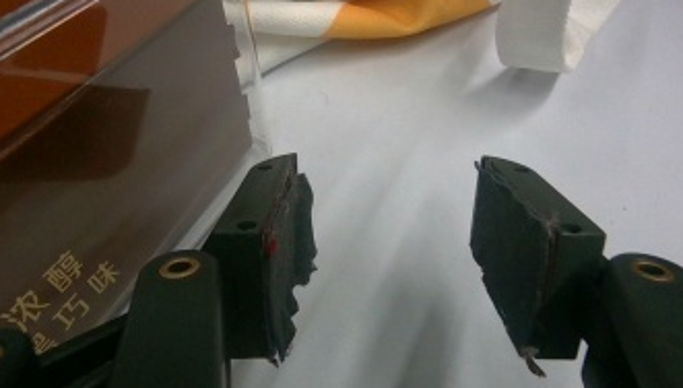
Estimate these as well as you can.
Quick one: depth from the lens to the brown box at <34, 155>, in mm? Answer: around 75 mm
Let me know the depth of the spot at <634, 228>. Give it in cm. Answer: around 13.5 cm
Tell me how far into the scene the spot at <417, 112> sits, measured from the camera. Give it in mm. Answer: around 162 mm
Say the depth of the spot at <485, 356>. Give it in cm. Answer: around 11.3 cm
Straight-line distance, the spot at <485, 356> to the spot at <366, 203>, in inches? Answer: around 2.1 in
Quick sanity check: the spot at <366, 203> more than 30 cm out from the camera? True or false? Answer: false
